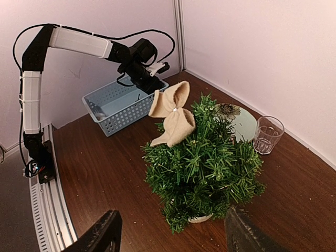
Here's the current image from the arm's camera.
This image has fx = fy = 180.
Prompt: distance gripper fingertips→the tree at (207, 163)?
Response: 9.3 centimeters

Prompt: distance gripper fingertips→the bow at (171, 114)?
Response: 16.3 centimeters

